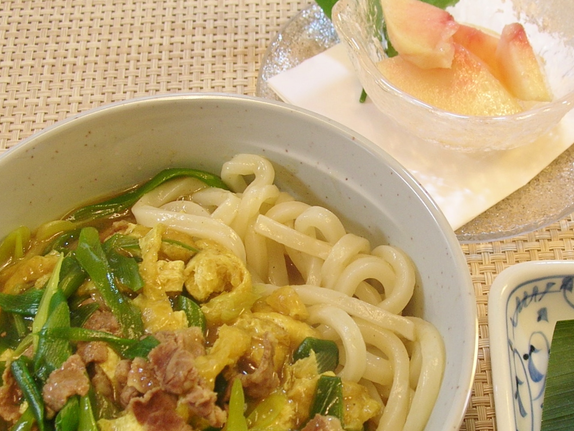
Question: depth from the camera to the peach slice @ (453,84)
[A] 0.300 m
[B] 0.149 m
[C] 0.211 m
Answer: A

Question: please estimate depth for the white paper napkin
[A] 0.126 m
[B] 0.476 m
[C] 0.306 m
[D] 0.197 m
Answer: C

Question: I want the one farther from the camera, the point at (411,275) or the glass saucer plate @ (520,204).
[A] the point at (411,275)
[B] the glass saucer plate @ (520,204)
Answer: B

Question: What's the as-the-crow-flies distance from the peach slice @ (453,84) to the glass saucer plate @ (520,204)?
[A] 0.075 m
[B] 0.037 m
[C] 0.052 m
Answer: C

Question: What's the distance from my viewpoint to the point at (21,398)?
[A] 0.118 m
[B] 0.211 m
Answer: B

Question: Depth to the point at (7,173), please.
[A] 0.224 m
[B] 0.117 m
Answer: A

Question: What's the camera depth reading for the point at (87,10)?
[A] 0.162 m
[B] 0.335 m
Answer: B

